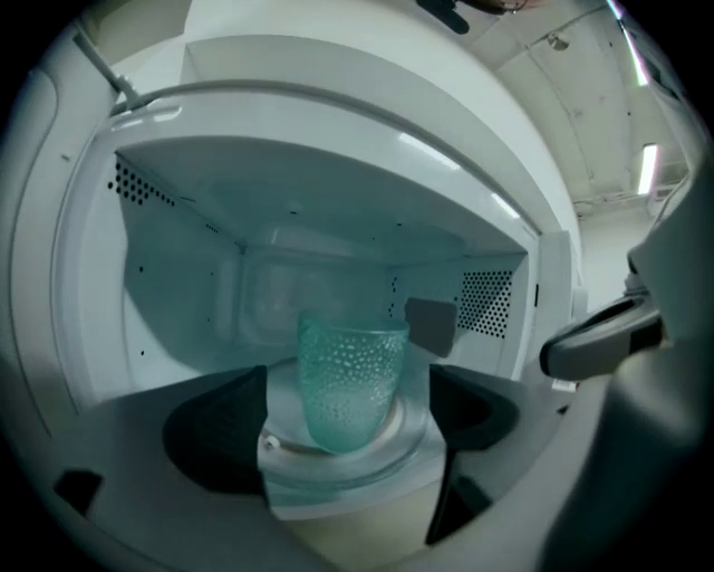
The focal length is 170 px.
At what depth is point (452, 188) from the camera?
73 mm

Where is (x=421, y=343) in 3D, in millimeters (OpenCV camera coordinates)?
(93, 83, 227)

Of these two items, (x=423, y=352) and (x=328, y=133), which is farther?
(x=423, y=352)

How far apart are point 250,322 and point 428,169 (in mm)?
320

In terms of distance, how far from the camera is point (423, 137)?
0.213 ft

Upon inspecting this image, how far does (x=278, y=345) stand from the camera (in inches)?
10.79

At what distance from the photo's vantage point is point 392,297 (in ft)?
1.052

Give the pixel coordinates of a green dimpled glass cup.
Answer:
(349, 378)

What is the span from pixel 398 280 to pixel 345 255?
0.359 ft

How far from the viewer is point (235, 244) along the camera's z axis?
0.222 metres

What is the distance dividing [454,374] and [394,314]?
0.235m

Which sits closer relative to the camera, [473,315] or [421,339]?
[473,315]

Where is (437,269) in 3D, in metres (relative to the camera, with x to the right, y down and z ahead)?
(0.111, -0.022, 0.218)

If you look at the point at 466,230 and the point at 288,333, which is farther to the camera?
the point at 288,333

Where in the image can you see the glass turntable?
[407,447]

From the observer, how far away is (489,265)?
0.145 meters

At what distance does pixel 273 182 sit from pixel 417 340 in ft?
0.814

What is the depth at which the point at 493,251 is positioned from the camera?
0.132m

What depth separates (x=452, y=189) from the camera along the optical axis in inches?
2.88
